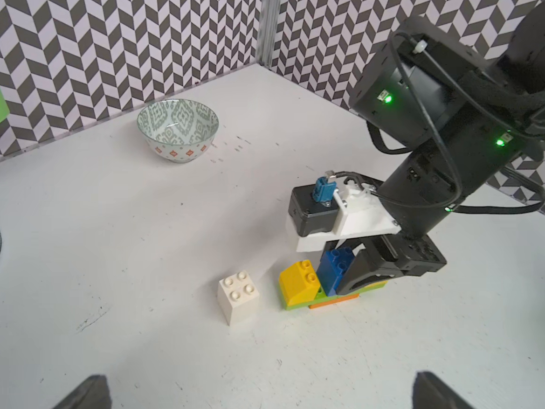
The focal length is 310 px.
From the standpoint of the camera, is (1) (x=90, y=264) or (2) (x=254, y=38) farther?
(2) (x=254, y=38)

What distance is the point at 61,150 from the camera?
1.371ft

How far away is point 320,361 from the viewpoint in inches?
12.56

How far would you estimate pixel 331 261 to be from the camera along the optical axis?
0.325m

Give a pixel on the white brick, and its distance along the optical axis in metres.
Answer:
(237, 294), 0.304 metres

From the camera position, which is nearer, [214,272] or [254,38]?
[214,272]

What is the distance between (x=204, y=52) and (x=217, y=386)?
22.38 inches

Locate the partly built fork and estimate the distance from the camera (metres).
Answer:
(312, 302), 0.345 metres

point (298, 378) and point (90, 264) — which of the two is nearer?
point (298, 378)

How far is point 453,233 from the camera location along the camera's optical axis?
19.12 inches

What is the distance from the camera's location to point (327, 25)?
2.337ft

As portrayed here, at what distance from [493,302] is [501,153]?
0.255 m

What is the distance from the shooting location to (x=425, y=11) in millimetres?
607

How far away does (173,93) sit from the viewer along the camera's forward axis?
1.993 ft

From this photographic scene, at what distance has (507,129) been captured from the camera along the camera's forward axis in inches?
8.82

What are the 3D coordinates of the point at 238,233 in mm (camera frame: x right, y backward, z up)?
(-45, -400, -36)

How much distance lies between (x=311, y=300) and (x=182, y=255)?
0.498 feet

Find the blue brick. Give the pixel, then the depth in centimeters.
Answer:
[332,263], 32.5 centimeters

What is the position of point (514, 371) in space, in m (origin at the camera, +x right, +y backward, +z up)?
(0.252, -0.361, -0.165)

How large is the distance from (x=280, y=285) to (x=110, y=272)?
0.187 m
